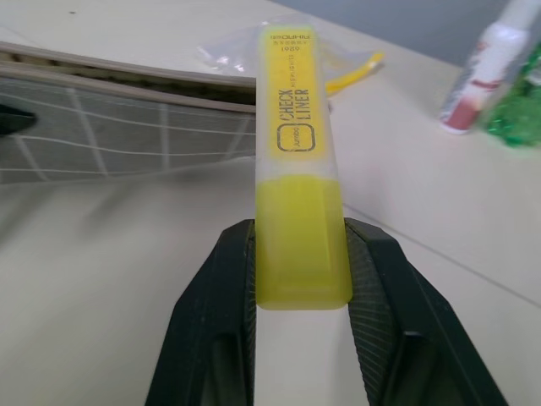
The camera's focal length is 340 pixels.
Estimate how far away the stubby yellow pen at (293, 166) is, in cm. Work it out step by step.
Physical size: about 2.5 cm
Endpoints: (256, 167), (335, 166)
Apparent size = sqrt((335 - 256)^2 + (167 - 166)^2) = 79 px
Distance = focal length * physical size / apparent size = 340 * 2.5 / 79 = 10.8 cm
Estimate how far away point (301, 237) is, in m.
0.090
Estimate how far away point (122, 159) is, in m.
0.194
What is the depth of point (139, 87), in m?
0.151
